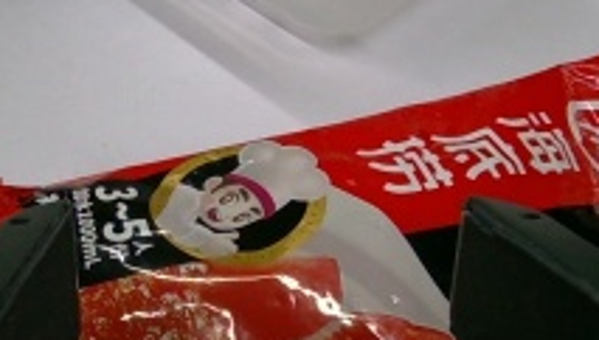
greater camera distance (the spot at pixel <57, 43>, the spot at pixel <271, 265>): spot at pixel <57, 43>
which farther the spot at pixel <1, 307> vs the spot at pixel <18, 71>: spot at pixel <18, 71>
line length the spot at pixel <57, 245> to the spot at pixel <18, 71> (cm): 15
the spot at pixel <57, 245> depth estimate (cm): 8
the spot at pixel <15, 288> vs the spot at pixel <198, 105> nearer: spot at pixel <15, 288>
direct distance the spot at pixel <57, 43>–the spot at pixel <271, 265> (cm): 14
